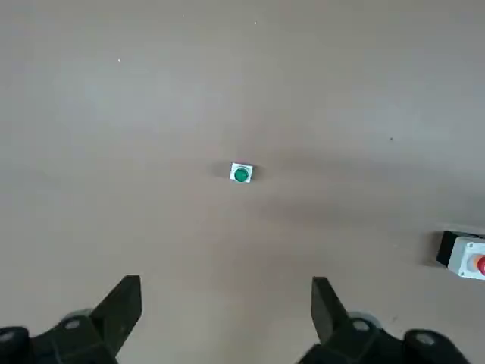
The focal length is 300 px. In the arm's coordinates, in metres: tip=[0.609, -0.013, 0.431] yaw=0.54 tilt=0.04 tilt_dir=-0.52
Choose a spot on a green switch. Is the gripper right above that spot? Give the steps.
Green switch: pixel (240, 174)
Where the gripper would land: (238, 182)
Gap right in the image ≈ 0.004 m
Gap up in the image ≈ 0.011 m
Image right, in the arm's axes = (cos(yaw), sin(yaw)) = (cos(0.54), sin(0.54)) = (0.858, 0.514)
Image up, in the arm's axes = (-sin(yaw), cos(yaw)) = (-0.514, 0.858)
Move = gap right · image right + gap up · image up = 0.004 · (0.858, 0.514) + 0.011 · (-0.514, 0.858) = (-0.002, 0.011) m
Target = tip + move = (0.609, -0.013) + (-0.002, 0.011) = (0.607, -0.002) m
Distance to move = √((-0.002)² + 0.011²) = 0.011 m
Lined up (within 0.02 m)? 0.011 < 0.02, so yes
